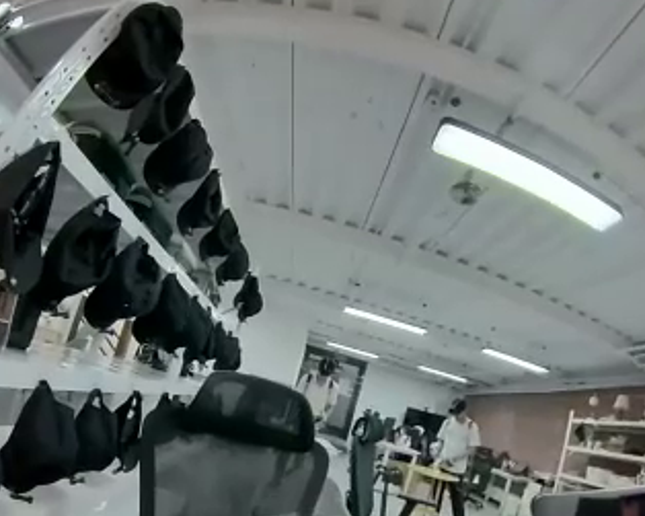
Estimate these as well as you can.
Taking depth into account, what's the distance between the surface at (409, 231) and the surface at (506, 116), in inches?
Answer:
about 60.5 inches
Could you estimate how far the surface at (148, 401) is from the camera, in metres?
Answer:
about 0.972 metres
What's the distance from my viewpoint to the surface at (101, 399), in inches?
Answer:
about 25.3 inches
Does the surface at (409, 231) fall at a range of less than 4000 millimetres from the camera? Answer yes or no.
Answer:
yes
